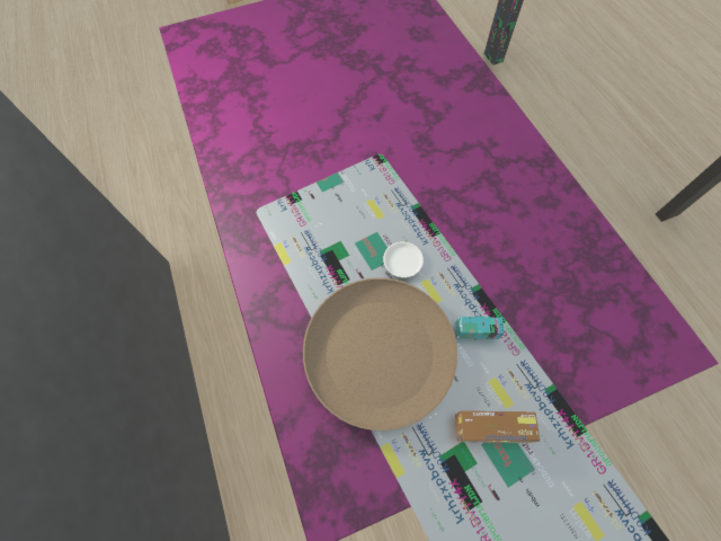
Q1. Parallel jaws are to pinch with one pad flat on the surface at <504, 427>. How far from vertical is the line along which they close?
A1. about 0°

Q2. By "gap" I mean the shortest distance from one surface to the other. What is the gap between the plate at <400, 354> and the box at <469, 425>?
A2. about 0.9 inches

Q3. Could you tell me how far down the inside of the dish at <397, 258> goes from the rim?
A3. about 0.3 inches

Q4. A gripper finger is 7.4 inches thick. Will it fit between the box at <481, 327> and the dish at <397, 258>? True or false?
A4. false

